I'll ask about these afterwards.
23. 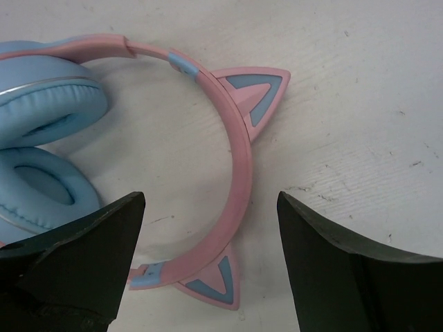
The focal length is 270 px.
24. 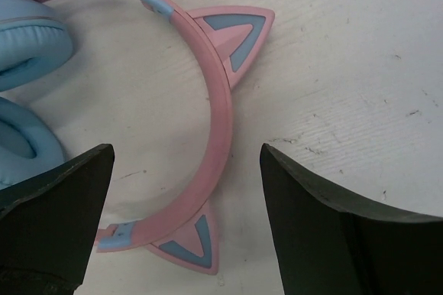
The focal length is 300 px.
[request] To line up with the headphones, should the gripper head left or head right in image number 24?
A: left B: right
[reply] A
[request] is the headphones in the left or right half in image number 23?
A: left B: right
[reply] A
